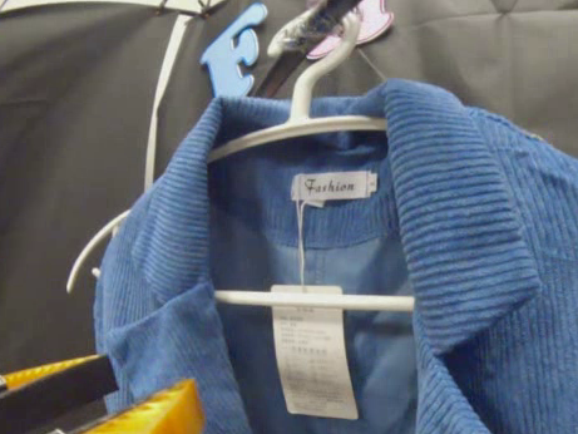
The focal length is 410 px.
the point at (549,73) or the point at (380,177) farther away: point at (549,73)
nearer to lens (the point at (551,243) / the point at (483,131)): point at (551,243)
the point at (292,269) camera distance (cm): 23.3
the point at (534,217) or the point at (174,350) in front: point at (534,217)
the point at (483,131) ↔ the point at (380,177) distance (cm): 6.5
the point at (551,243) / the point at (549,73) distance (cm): 58.3
